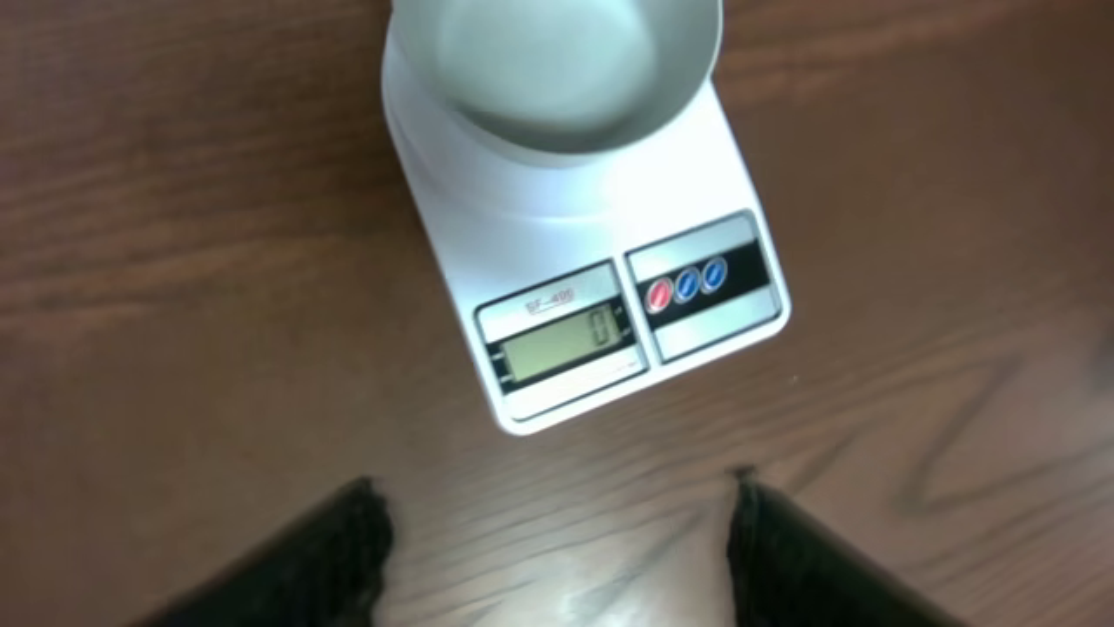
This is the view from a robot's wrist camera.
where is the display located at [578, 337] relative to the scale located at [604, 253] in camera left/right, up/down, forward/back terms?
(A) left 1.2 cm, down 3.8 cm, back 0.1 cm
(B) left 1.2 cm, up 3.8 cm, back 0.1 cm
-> (A)
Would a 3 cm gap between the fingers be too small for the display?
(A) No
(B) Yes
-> (A)
